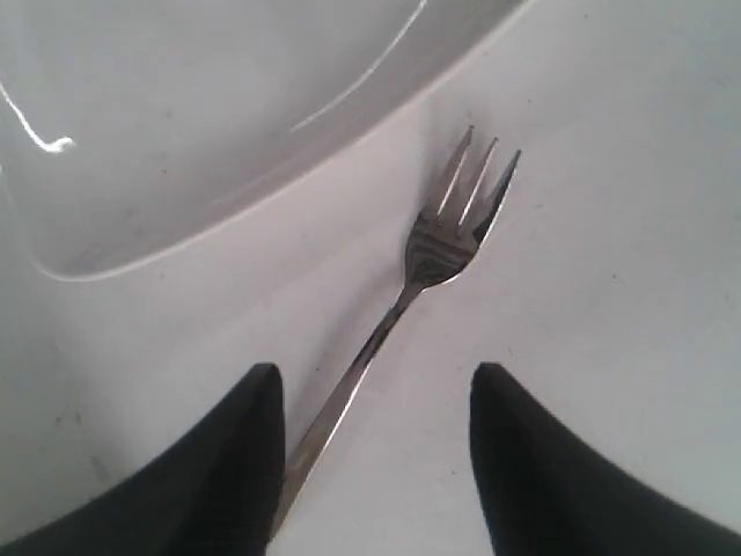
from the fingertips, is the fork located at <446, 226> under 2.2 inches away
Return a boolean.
False

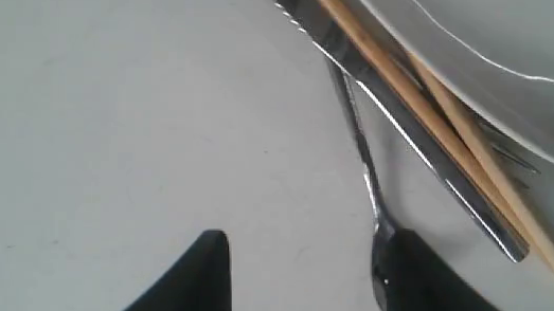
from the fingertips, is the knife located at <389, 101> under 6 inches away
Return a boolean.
True

